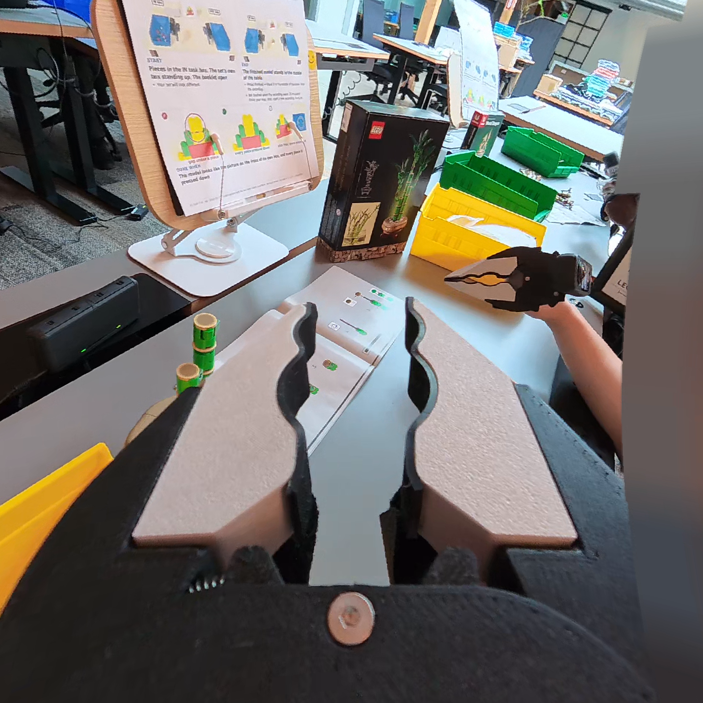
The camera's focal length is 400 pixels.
In this image, the depth of pixel x=363, y=117 is roughly 59 cm.
The straight-line distance between pixel x=319, y=458 and pixel x=590, y=548 is 41 cm.
The distance of pixel x=112, y=338 from pixel x=485, y=81 is about 168 cm.
Taking depth into account, pixel x=363, y=117 and pixel x=41, y=195 are 192 cm apart.
Pixel x=112, y=338 is at a depth of 50 cm.
The depth of pixel x=413, y=578 is 39 cm.
Of the two, pixel x=485, y=81 and pixel x=319, y=458, the farther is pixel x=485, y=81.
